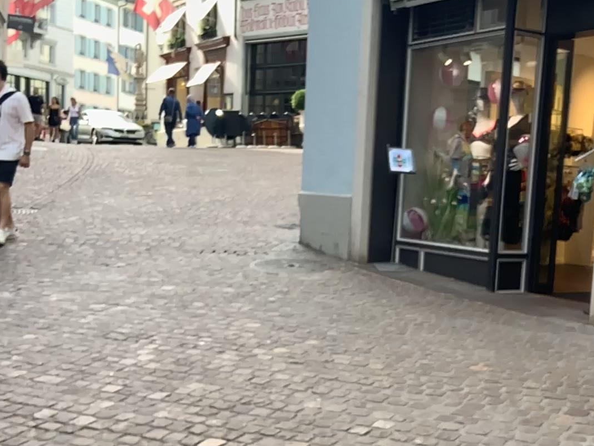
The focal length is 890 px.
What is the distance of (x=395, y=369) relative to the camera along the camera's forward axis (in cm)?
455

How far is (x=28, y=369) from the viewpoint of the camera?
15.6 feet

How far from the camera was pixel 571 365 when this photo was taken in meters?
4.56

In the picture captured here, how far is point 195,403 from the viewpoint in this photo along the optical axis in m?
4.12

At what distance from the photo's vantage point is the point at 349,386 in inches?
169
